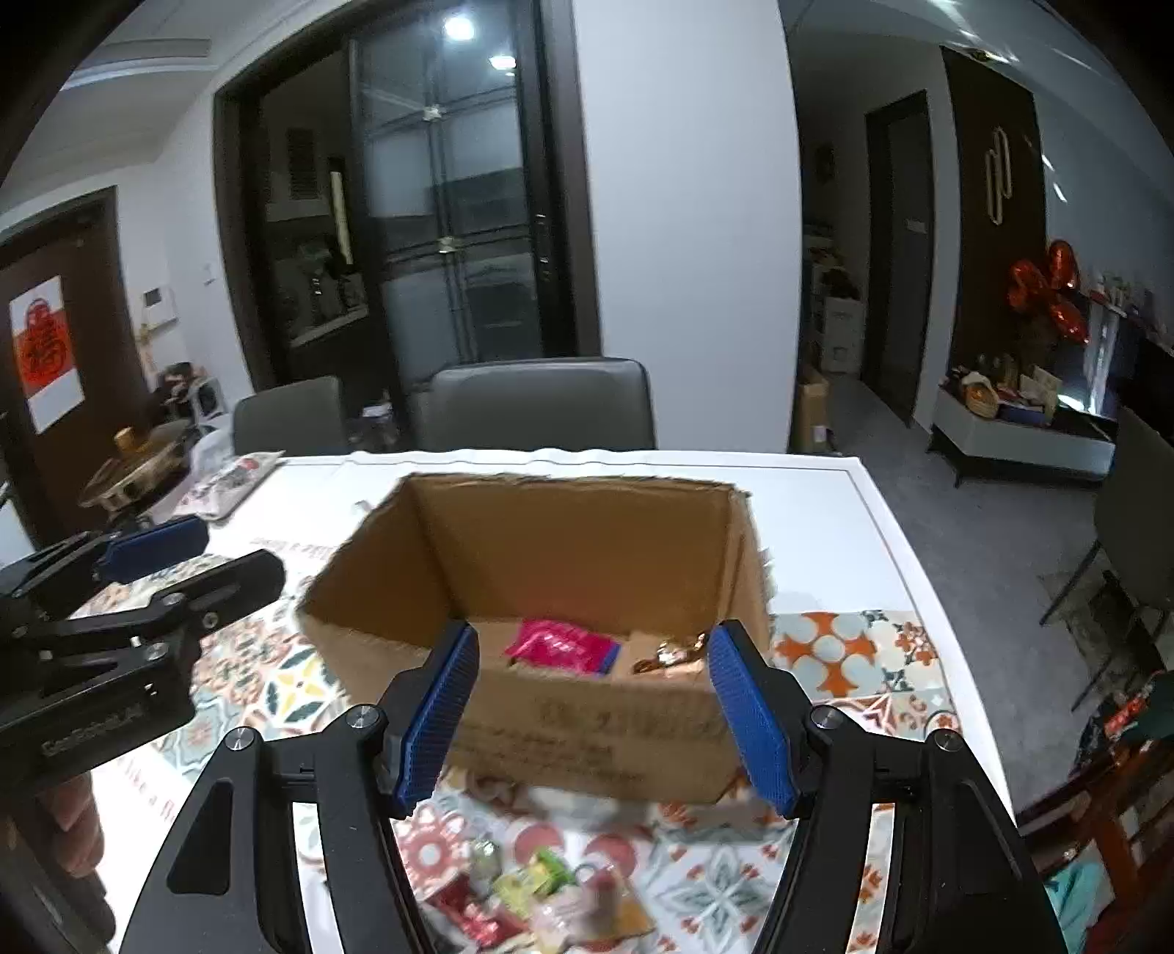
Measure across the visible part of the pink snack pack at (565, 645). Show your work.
Actual size ≈ 7.6 cm
Endpoints: (516, 638), (617, 654)
Size in pixels = √((617 − 516)² + (654 − 638)²) = 102 px
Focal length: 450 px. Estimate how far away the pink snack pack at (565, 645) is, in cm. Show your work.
Depth = focal length × actual size / size in pixels = 450 × 7.6 / 102 = 33.5 cm
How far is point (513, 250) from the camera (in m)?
1.26
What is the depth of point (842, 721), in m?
0.07
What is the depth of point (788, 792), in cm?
6.2
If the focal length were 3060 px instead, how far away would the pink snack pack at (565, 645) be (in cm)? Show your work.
Depth = focal length × actual size / size in pixels = 3060 × 7.6 / 102 = 228.0 cm
